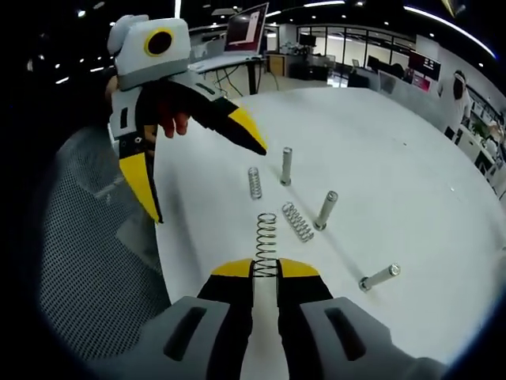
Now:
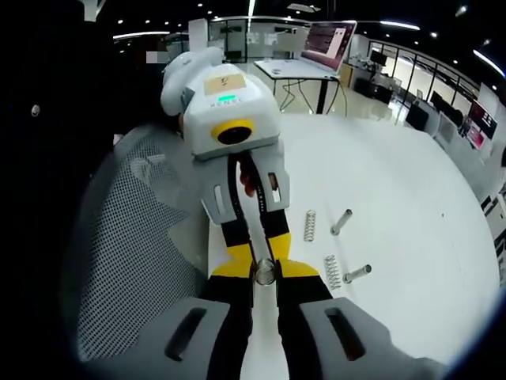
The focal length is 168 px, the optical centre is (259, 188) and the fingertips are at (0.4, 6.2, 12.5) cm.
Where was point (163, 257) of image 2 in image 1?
[115, 259]
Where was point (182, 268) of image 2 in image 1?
[138, 270]
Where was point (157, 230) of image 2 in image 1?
[105, 233]
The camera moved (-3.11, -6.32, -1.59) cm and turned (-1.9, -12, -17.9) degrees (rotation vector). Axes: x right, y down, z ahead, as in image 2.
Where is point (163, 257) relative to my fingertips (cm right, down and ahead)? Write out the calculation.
In image 1: (115, 259)
Lens distortion: too large to triangulate
Depth ≈ 17.9 cm
Right of the camera ≈ -12.5 cm
Down from the camera ≈ 9.0 cm
Offset = (right, down, depth) − fingertips = (-12.5, 9.0, 17.9) − (0.4, 6.2, 12.5) = (-12.9, 2.8, 5.4) cm
Between the fingers? no
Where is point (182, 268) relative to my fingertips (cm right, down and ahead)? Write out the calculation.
In image 1: (138, 270)
Lens distortion: too large to triangulate
Depth ≈ 20.2 cm
Right of the camera ≈ -11.1 cm
Down from the camera ≈ 11.5 cm
Offset = (right, down, depth) − fingertips = (-11.1, 11.5, 20.2) − (0.4, 6.2, 12.5) = (-11.5, 5.3, 7.7) cm
Between the fingers? no
